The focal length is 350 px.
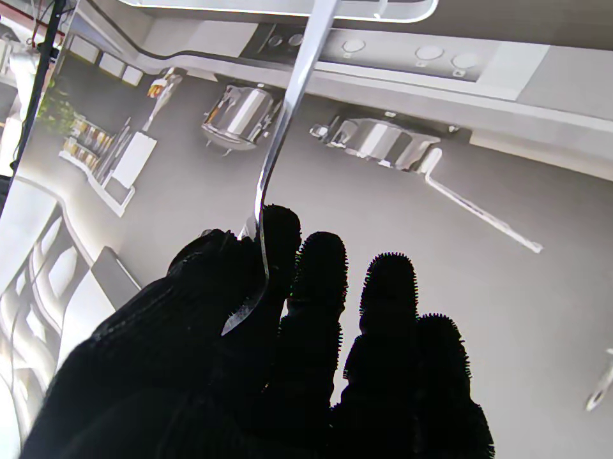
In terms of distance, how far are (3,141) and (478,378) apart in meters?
3.608

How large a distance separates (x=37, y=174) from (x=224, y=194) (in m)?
0.705

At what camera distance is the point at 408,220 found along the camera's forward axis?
12.86 inches

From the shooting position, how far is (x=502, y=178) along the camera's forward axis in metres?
0.302

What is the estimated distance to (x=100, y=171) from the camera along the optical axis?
69.0 centimetres

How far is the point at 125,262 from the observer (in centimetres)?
51.8

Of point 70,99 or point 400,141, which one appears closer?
point 400,141

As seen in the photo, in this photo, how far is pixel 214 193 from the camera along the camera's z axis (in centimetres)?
46.6

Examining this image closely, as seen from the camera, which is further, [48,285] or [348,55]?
[48,285]

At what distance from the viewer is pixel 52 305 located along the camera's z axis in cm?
60.4

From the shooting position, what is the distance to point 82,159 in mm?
779

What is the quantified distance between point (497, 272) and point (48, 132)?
39.73 inches

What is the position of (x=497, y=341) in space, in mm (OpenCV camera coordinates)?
(140, 83, 266)

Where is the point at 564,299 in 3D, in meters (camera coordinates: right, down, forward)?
(0.178, 0.049, 0.255)

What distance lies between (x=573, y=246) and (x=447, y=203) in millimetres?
92

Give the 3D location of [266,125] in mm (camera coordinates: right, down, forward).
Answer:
(-54, -136, 463)

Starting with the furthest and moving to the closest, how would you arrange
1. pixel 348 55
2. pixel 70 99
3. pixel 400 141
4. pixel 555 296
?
pixel 70 99
pixel 348 55
pixel 400 141
pixel 555 296

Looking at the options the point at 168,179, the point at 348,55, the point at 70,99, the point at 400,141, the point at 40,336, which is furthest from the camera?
the point at 70,99

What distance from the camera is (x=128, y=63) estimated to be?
31.65 inches

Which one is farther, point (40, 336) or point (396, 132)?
point (40, 336)

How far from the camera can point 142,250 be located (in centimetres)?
50.4

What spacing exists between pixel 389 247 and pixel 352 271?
0.135 feet

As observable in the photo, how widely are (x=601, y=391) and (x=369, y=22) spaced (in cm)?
40.5
